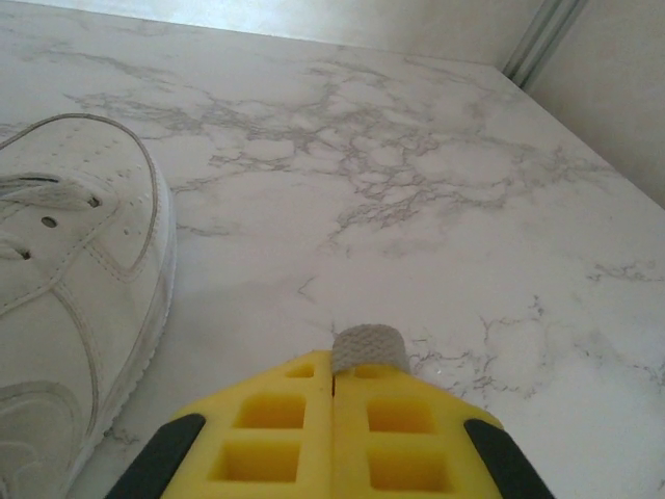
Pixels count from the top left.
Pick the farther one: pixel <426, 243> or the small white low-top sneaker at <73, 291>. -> Pixel <426, 243>.
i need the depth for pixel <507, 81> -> ~21.4 inches.
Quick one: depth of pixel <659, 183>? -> ~18.3 inches.
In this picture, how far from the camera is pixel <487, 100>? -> ~18.7 inches.
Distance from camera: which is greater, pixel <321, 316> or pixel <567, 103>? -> Pixel <567, 103>.
